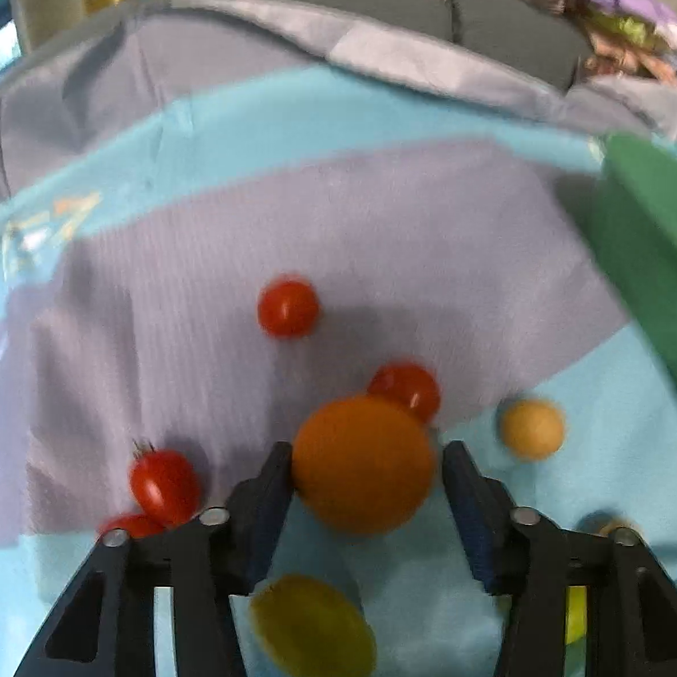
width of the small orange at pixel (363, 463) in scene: 4.3 centimeters
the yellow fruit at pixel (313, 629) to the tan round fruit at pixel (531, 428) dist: 10.2 centimeters
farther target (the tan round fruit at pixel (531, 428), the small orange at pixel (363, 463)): The tan round fruit
